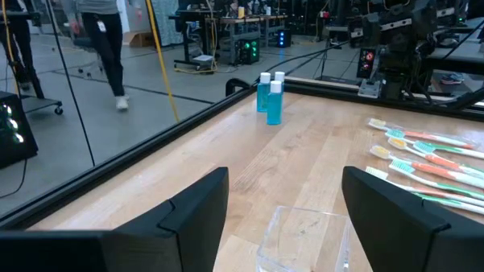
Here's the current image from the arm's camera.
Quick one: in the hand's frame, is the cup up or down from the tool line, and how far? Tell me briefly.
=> Looks like 15.4 centimetres down.
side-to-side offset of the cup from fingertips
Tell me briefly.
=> Close to 3.6 centimetres to the right.
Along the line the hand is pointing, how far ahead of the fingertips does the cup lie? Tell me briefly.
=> I'd say 12.9 centimetres.
